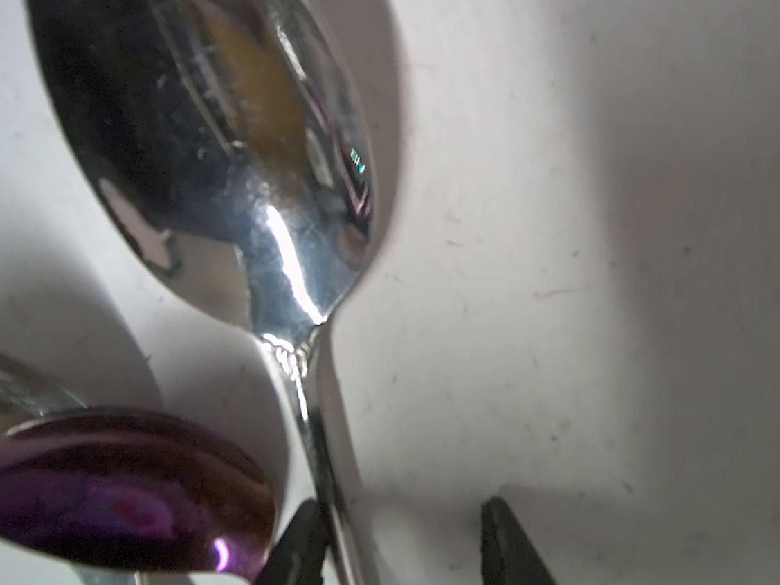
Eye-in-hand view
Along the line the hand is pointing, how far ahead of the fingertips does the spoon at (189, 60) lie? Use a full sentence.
The approach depth from the fingertips to the spoon at (189, 60) is about 0.007 m.
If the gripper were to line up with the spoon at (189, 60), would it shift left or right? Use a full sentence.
To line up with the spoon at (189, 60), the gripper must shift left.
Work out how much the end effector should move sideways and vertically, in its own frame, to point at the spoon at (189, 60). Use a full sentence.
The sideways and vertical offset from the gripper's axis to the spoon at (189, 60) is 0.029 m left and 0.082 m up.
